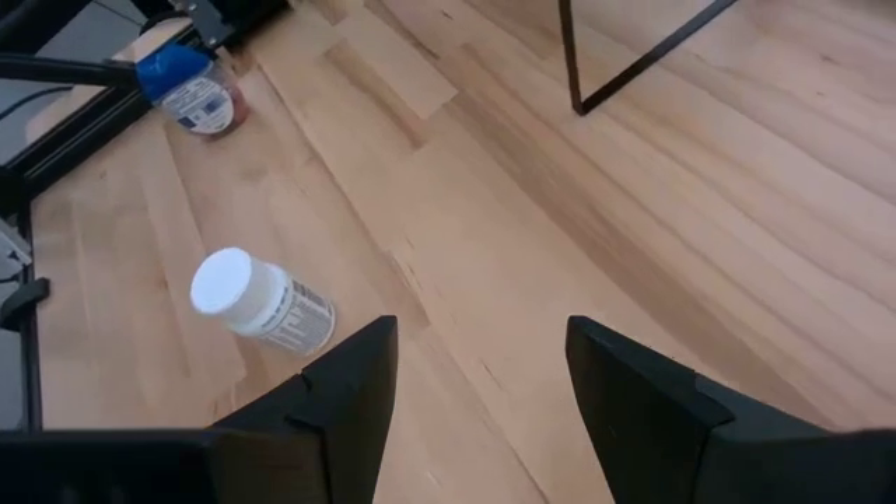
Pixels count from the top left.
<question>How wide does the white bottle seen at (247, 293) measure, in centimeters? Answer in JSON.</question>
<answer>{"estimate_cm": 4.6}</answer>
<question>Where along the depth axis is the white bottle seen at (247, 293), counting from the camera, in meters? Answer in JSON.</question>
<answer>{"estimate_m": 0.265}</answer>
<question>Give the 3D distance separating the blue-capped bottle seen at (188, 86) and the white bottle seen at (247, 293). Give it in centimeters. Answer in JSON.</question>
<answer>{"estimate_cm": 28.2}</answer>
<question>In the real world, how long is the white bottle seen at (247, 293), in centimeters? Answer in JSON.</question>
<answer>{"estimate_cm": 9.8}</answer>
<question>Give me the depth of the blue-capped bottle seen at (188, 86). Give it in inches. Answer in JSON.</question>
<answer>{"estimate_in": 17.1}</answer>
